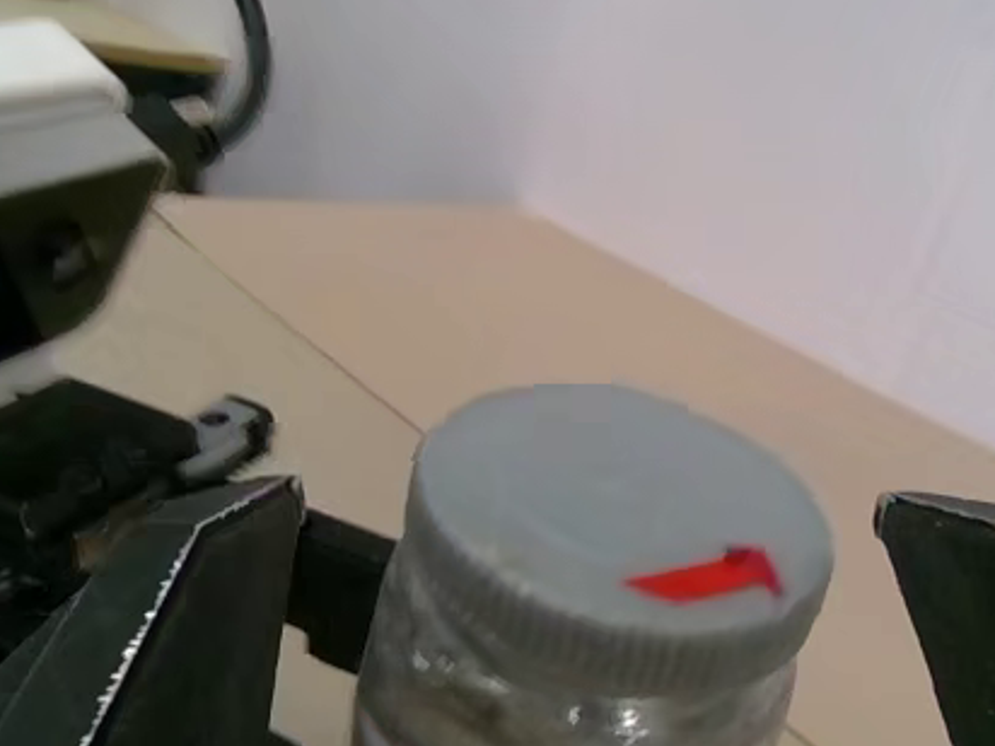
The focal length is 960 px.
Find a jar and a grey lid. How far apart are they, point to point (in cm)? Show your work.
Jar: pixel (607, 580), depth ≈ 9.5 cm
Grey lid: pixel (559, 496), depth ≈ 10.4 cm
Gap in the image plane ≈ 0.9 cm
Depth gap = 10.4 − 9.5 = 0.9 cm
Distance = √(gap in the image plane² + depth gap²) = √(0.9² + 0.9²) = 1.3 cm
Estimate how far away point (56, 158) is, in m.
0.12
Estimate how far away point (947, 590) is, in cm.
8.8
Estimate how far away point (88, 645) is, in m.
0.07
